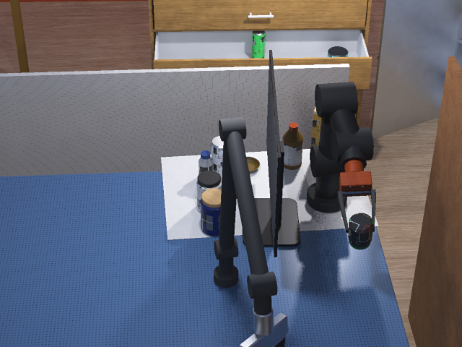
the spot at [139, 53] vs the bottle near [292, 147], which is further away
the spot at [139, 53]
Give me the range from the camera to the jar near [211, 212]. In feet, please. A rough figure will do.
9 ft
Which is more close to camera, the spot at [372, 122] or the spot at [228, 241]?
the spot at [228, 241]
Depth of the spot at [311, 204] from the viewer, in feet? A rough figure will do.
10 ft
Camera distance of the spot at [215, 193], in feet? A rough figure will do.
9 ft
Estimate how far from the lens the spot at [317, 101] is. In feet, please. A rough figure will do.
9 ft
